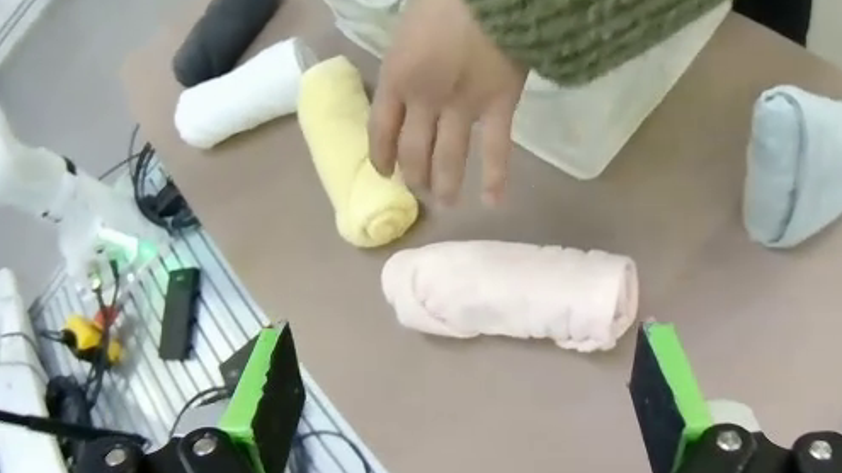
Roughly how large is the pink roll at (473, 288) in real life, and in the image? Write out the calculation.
Physical span: about 21.8 cm
Edge pixels: (384, 280), (636, 305)
Span in the image = sqrt((636 - 384)^2 + (305 - 280)^2) = 253 px
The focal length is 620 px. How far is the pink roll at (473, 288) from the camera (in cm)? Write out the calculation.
Distance = focal length * physical span / span in the image = 620 * 21.8 / 253 = 53.4 cm
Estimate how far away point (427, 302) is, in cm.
52.2
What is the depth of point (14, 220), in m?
2.501
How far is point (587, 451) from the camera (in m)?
0.486
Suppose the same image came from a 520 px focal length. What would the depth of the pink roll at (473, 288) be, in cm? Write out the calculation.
Distance = focal length * physical span / span in the image = 520 * 21.8 / 253 = 44.8 cm
